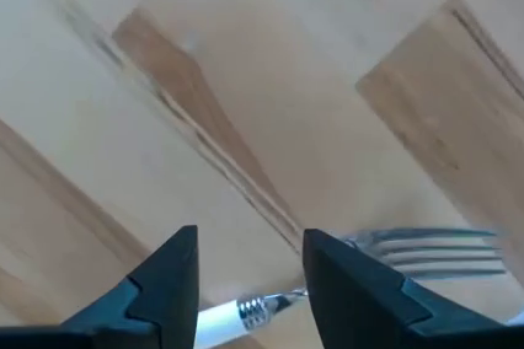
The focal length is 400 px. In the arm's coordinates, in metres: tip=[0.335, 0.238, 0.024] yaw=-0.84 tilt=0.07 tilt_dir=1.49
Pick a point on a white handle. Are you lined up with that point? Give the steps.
White handle: at (220, 326)
Where the gripper would land: (258, 204)
Offset right in the image ~ -0.012 m
Offset up in the image ~ -0.045 m
Image right, in the arm's axes = (cos(yaw), sin(yaw)) = (cos(-0.84), sin(-0.84)) = (0.667, -0.745)
Image up, in the arm's axes = (-sin(yaw), cos(yaw)) = (0.745, 0.667)
Move = offset right * image right + offset up * image up = -0.012 * (0.667, -0.745) + (-0.045) * (0.745, 0.667) = (-0.042, -0.021) m
Goal = tip + move = (0.335, 0.238) + (-0.042, -0.021) = (0.293, 0.217) m
Length of the move = sqrt((-0.042)**2 + (-0.021)**2) = 0.047 m
Lined up (within 0.02 m)? 0.047 >= 0.02, so no
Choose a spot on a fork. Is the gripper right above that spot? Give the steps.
Fork: at (408, 248)
Where the gripper would land: (258, 204)
Offset right in the image ~ 0.054 m
Offset up in the image ~ -0.018 m
Image right, in the arm's axes = (cos(yaw), sin(yaw)) = (cos(-0.84), sin(-0.84)) = (0.667, -0.745)
Image up, in the arm's axes = (-sin(yaw), cos(yaw)) = (0.745, 0.667)
Move = offset right * image right + offset up * image up = 0.054 * (0.667, -0.745) + (-0.018) * (0.745, 0.667) = (0.023, -0.052) m
Goal = tip + move = (0.335, 0.238) + (0.023, -0.052) = (0.358, 0.186) m
Length of the move = sqrt(0.023**2 + (-0.052)**2) = 0.057 m
Lined up (within 0.02 m)? 0.057 >= 0.02, so no
